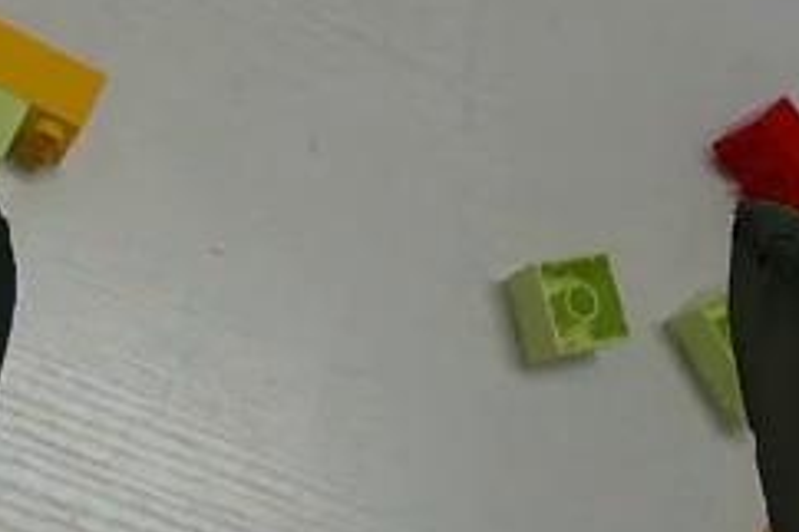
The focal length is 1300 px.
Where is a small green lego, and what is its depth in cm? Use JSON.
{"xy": [562, 302], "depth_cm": 43.7}
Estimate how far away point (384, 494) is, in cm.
40.6
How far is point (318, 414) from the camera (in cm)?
40.6
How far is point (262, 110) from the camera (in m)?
0.440
